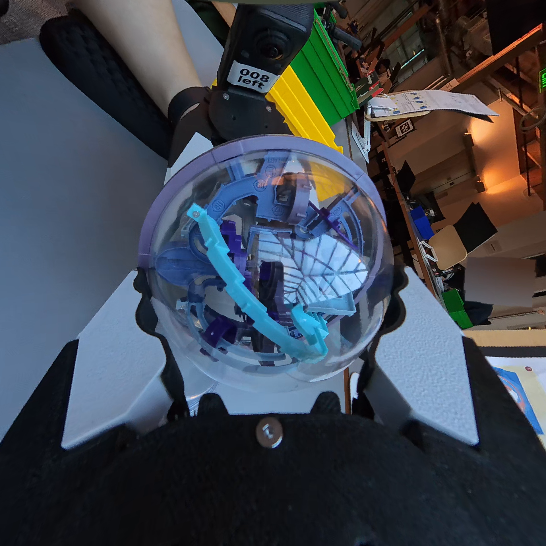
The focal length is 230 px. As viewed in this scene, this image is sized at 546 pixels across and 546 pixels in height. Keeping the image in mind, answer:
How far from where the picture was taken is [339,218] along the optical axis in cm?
12.0

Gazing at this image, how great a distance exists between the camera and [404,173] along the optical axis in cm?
230.9

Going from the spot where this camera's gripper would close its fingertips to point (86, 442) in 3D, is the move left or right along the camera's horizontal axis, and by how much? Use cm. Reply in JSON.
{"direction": "left", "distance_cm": 4.1}

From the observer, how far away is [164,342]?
76 millimetres

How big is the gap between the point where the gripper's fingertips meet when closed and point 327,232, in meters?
0.046

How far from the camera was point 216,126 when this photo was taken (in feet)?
0.623

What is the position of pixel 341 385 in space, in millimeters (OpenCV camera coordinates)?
(126, 204, 417)

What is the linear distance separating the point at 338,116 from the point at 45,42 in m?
0.665

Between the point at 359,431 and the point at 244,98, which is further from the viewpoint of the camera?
the point at 244,98

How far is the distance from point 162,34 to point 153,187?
0.553 feet

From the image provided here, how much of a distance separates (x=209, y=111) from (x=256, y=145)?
11.0 centimetres

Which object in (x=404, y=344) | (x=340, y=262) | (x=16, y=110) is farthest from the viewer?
(x=16, y=110)

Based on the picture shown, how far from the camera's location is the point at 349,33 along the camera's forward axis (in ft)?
2.439

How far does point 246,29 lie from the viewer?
0.143 metres

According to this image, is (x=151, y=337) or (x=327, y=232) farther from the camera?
(x=327, y=232)

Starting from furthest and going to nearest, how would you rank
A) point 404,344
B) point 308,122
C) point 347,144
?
1. point 347,144
2. point 308,122
3. point 404,344

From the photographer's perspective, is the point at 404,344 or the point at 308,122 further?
the point at 308,122

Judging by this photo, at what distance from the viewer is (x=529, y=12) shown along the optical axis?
127.21 inches

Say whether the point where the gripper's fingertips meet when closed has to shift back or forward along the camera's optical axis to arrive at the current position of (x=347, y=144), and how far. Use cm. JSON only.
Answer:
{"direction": "forward", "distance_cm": 72.7}

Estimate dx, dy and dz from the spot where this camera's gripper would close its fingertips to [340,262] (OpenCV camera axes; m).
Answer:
(0.037, 0.008, -0.034)

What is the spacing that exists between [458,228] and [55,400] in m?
2.364

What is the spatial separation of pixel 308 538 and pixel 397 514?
0.016m

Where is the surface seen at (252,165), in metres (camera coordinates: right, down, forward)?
(-0.010, -0.055, 0.117)

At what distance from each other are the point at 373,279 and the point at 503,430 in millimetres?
76

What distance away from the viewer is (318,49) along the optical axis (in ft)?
1.867

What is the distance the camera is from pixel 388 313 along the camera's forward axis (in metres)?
0.101

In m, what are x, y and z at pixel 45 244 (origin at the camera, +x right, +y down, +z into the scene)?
(-0.180, -0.022, 0.182)
